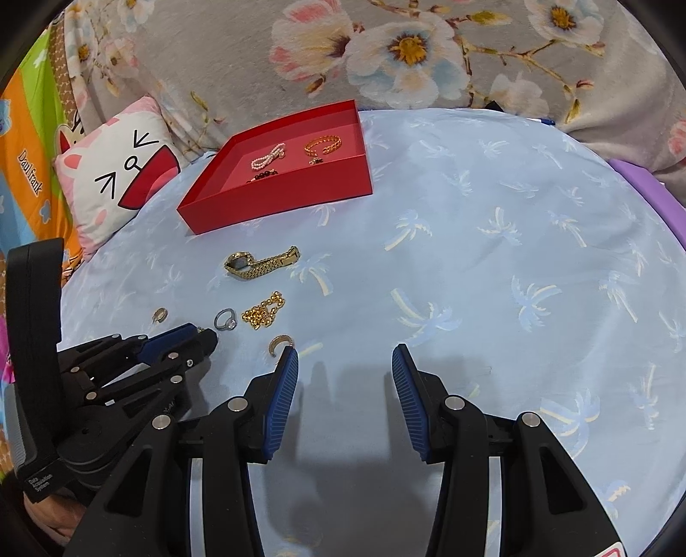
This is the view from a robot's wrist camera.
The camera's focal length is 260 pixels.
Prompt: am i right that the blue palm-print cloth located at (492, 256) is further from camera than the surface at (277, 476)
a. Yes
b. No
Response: a

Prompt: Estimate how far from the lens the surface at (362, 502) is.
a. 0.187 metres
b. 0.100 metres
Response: b

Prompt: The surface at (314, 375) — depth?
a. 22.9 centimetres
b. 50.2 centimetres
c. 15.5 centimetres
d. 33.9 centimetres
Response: c

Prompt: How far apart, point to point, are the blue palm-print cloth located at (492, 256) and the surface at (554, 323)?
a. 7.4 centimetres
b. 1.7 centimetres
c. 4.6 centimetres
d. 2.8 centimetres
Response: a

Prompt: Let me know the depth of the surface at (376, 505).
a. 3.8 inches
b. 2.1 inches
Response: a

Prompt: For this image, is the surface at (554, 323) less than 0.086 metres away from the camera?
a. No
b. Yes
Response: a

